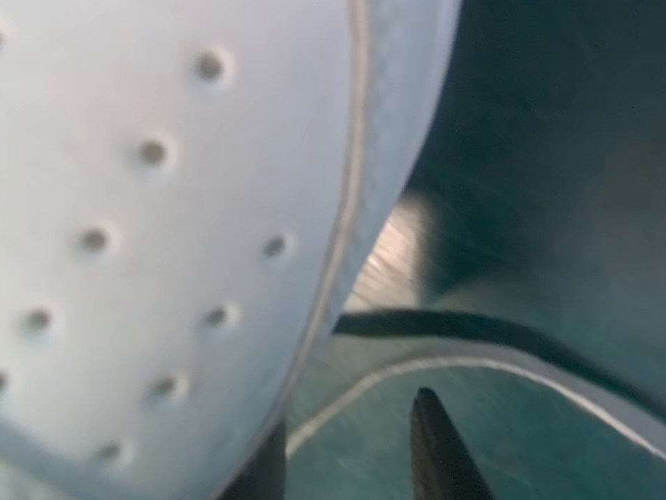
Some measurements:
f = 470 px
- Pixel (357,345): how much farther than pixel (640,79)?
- That's about 46mm.
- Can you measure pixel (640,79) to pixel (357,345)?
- I get 83mm.
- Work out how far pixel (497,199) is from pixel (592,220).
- Approximately 19mm.
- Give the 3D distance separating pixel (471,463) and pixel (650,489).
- About 88mm.
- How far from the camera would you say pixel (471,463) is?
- It's roughly 82mm from the lens.
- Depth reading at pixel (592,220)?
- Close to 97mm.
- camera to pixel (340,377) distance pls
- 134mm or so.
